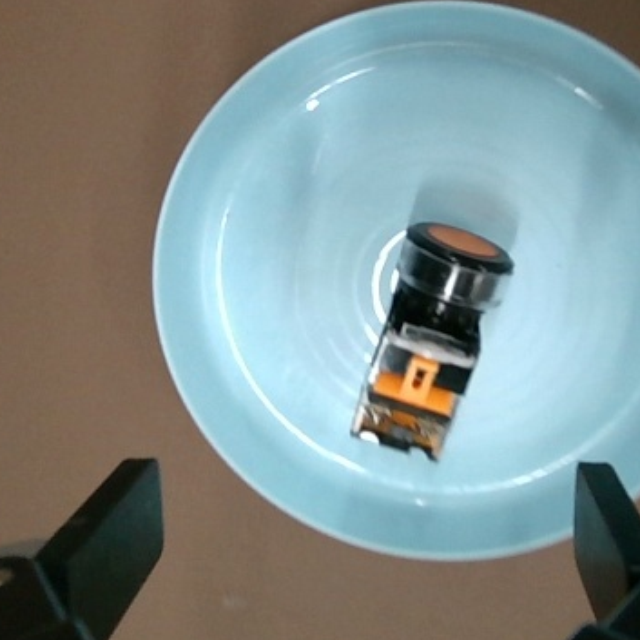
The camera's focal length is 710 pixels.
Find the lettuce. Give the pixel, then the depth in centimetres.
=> I can't find the lettuce in this picture.
Point to the plate, then give the depth in centimetres.
=> (x=247, y=156), 22.5 cm
